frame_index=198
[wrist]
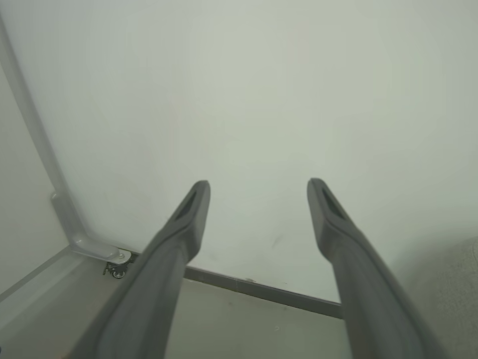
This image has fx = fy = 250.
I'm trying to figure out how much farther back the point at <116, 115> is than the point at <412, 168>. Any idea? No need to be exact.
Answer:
0.17m
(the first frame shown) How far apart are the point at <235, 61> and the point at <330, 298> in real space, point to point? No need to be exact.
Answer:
0.52m
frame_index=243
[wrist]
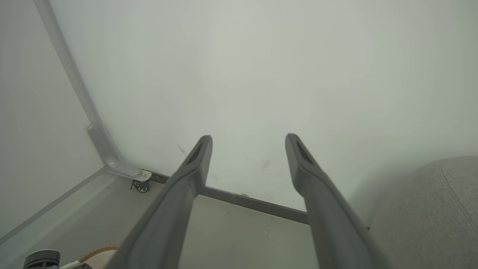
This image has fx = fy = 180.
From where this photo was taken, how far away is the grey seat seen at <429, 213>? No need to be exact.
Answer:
0.22m
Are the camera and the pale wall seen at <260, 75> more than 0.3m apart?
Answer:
Yep
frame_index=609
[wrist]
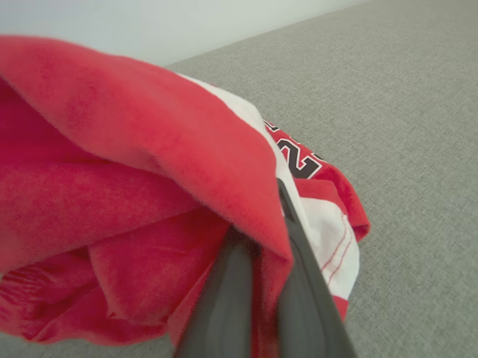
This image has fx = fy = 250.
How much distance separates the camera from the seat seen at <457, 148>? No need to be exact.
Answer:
0.19m
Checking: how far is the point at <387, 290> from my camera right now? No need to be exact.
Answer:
0.13m
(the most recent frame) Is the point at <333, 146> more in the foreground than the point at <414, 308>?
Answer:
Nope
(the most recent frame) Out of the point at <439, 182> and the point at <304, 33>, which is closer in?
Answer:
The point at <439, 182>
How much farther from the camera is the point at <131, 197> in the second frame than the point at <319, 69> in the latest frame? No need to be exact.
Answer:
0.41m
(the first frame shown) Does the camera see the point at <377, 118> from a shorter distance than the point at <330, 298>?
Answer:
Yep
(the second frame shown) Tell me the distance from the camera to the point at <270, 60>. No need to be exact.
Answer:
0.34m
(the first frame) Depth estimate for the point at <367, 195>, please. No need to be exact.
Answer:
0.40m
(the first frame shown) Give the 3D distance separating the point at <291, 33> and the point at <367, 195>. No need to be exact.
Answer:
0.27m
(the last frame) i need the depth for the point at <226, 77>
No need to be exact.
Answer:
0.24m
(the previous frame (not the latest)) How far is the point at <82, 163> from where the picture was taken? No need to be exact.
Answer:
0.62m
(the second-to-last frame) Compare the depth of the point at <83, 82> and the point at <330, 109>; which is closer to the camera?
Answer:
The point at <330, 109>
